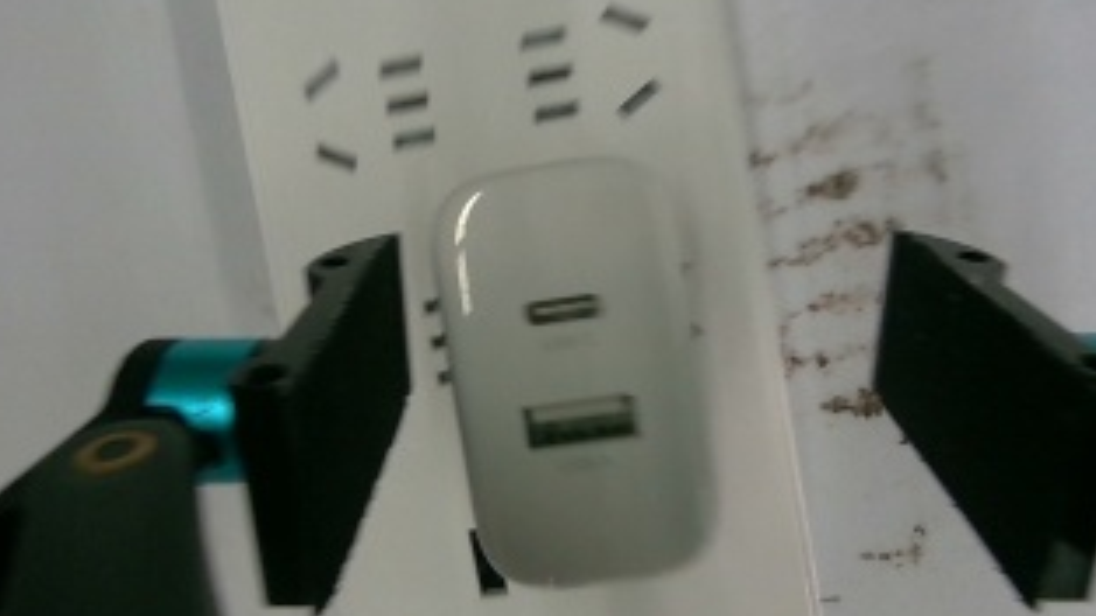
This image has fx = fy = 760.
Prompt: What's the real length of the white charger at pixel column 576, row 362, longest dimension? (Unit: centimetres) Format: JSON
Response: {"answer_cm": 6.7}

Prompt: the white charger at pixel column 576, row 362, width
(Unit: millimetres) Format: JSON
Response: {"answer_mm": 38}

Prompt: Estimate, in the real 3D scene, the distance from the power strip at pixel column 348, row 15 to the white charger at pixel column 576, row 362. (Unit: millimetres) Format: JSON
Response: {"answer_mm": 72}

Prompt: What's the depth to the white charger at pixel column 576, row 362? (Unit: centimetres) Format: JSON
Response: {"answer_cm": 11.8}

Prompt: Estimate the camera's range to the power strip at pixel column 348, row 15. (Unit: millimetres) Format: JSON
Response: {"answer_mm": 132}

